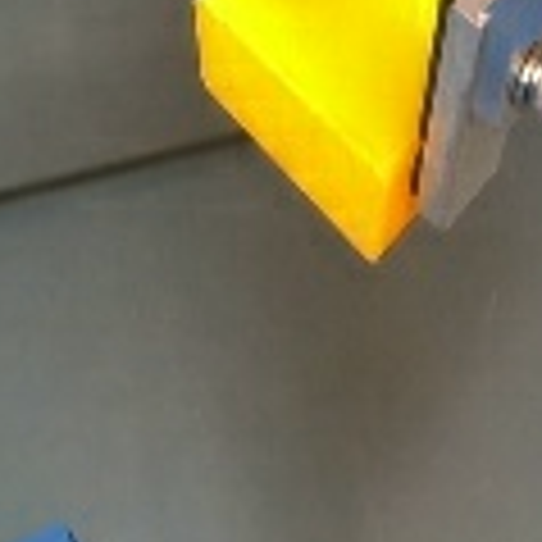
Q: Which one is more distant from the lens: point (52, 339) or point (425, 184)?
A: Point (52, 339).
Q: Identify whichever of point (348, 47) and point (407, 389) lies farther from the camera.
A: Point (407, 389).
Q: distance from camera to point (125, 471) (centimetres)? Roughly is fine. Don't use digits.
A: Twenty-nine centimetres.
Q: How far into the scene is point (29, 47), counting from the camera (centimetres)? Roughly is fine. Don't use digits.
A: Thirty-two centimetres.
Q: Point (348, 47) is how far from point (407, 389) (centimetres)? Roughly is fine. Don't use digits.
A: Seventeen centimetres.
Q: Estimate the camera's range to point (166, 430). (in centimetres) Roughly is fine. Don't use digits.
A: Twenty-nine centimetres.
